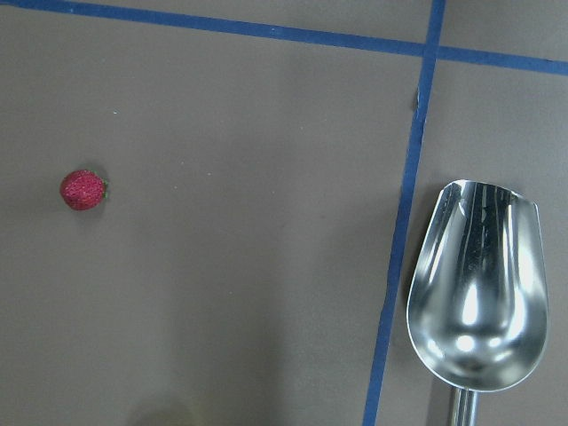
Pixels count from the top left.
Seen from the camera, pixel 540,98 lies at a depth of 31 cm.
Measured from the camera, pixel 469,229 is 31 cm away.
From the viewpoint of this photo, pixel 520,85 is 31 cm away.
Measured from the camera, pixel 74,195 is 31 cm away.
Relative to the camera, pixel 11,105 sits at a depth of 34 cm.
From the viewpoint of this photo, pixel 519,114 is 31 cm away.
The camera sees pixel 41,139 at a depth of 34 cm.
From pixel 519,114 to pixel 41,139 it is 38 cm.
